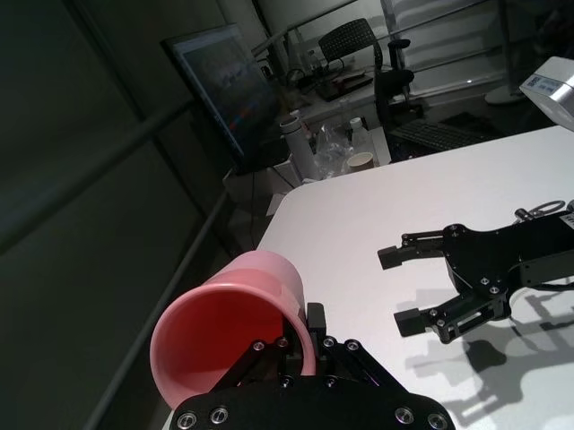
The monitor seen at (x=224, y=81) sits 109.9 cm from the camera.
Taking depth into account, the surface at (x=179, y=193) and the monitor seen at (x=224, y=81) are 45.9 cm apart.
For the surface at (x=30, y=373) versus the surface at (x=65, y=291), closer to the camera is the surface at (x=30, y=373).
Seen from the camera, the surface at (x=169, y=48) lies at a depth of 85.9 cm.
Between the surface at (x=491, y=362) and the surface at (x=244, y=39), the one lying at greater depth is the surface at (x=244, y=39).
